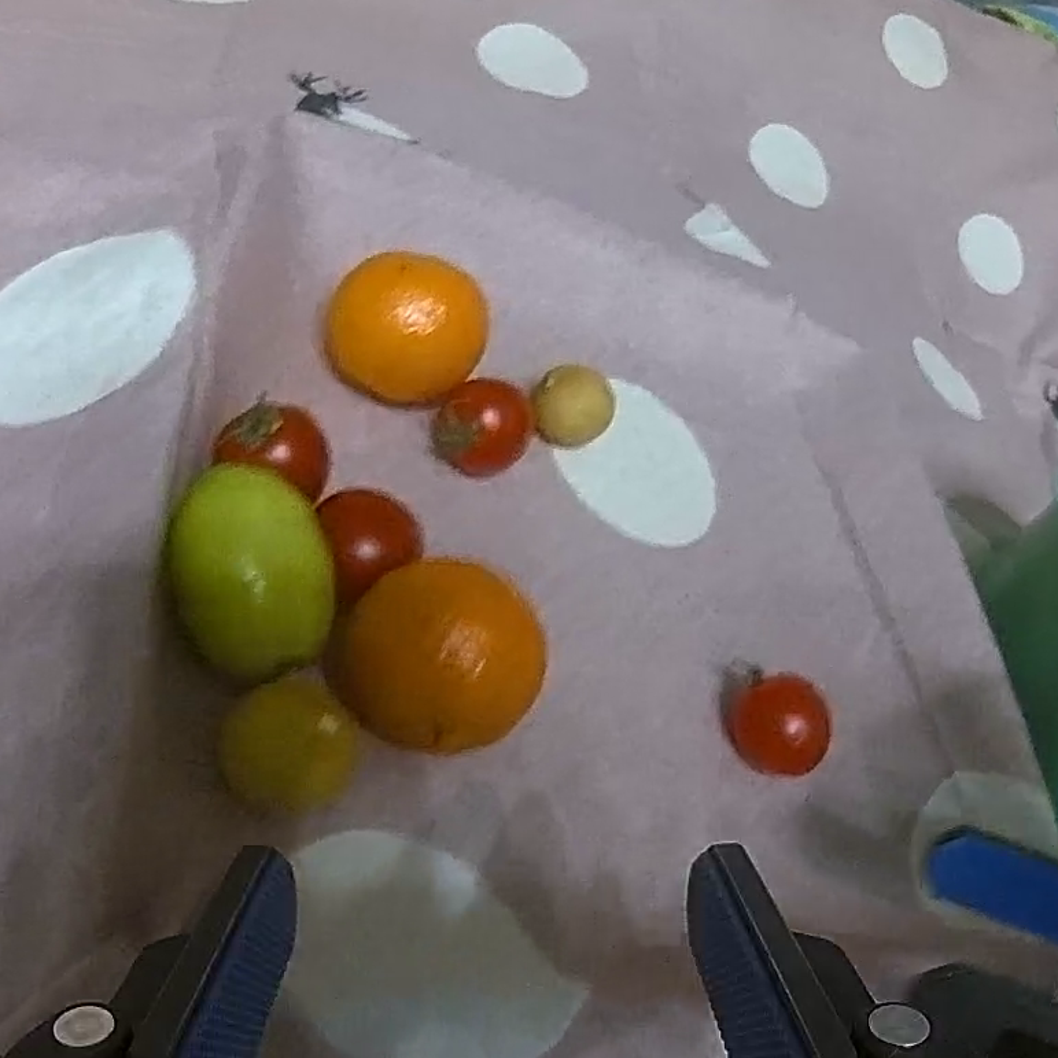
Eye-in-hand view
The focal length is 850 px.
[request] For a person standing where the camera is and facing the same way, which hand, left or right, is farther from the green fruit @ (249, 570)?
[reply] Right.
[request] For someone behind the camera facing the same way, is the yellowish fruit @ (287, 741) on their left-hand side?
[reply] Yes.
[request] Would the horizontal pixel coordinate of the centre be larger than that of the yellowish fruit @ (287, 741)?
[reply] Yes.
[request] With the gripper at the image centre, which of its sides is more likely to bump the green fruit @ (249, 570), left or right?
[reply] Left.
